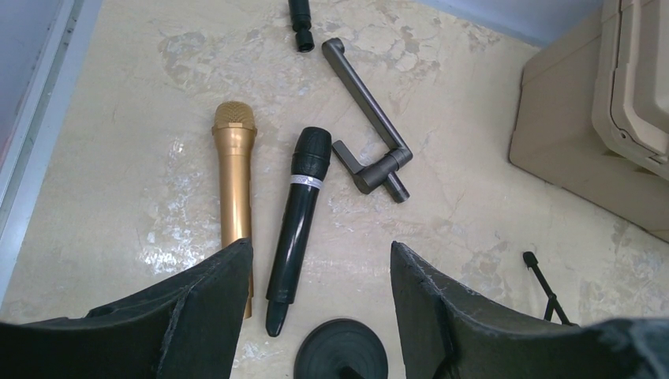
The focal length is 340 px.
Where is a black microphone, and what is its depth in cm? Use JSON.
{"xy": [298, 217], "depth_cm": 37.4}
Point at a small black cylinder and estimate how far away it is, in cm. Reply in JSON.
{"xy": [300, 24], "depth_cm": 44.0}
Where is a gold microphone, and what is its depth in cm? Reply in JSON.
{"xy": [235, 178], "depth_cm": 36.0}
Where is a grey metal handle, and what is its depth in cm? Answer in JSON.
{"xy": [371, 106], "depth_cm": 44.4}
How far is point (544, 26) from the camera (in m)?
0.587
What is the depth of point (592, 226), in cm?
55.3
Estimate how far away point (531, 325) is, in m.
0.063
